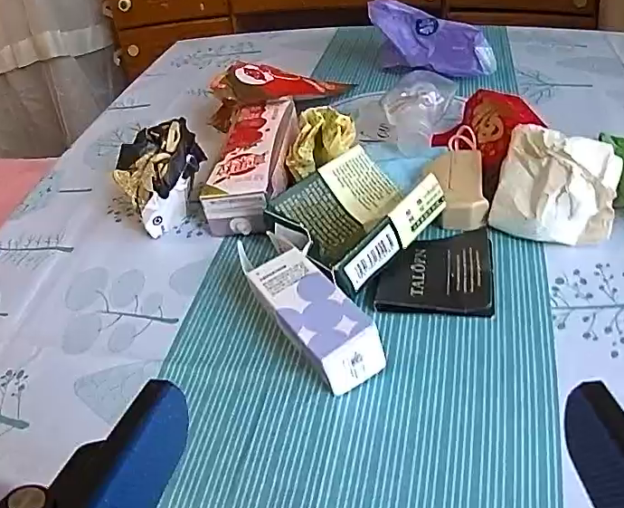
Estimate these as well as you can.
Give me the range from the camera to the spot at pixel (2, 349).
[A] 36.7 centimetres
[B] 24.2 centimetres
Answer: A
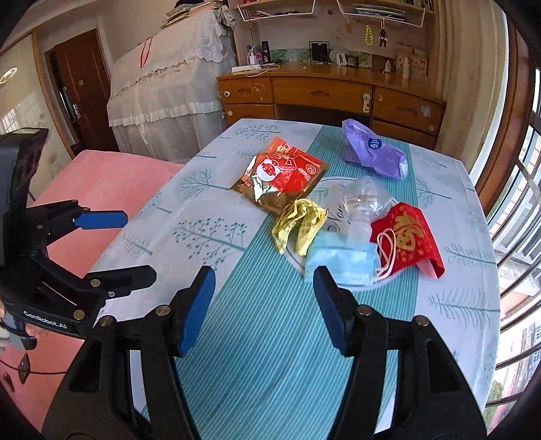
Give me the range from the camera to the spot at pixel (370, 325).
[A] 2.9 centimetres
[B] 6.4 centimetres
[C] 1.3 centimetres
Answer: B
